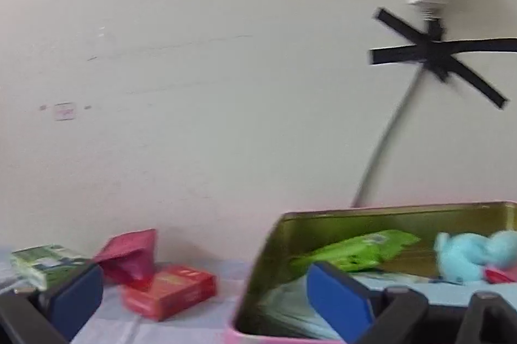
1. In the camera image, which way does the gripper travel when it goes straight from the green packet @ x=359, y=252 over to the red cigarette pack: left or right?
Left.
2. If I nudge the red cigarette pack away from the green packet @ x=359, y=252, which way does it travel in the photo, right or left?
Left.
